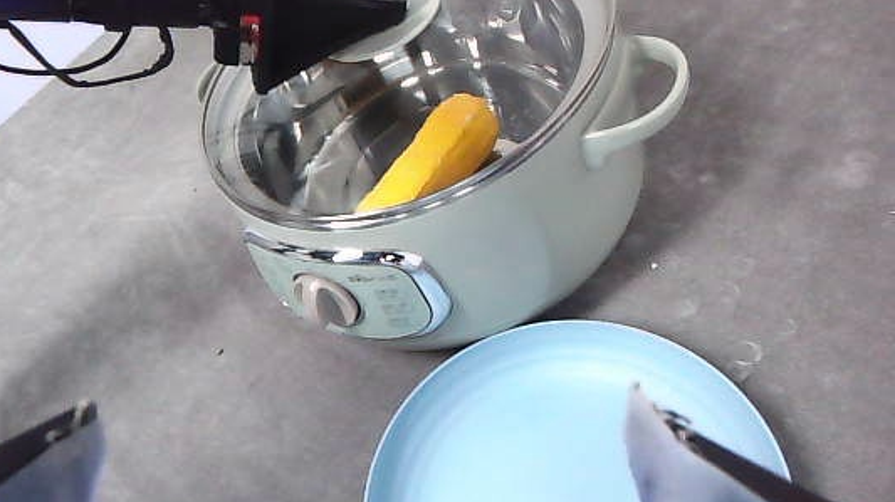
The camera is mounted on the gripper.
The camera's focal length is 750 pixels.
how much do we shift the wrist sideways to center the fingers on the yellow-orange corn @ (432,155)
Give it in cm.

right 3.5

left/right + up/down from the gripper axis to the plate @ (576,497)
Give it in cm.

right 10.1; down 16.5

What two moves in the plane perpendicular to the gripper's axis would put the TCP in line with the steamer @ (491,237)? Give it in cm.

right 5.8; down 4.3

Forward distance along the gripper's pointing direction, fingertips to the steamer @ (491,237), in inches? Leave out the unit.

9.6

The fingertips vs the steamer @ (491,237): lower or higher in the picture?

lower

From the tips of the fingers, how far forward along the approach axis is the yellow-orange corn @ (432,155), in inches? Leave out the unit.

13.1

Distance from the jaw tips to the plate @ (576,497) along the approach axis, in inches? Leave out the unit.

8.1

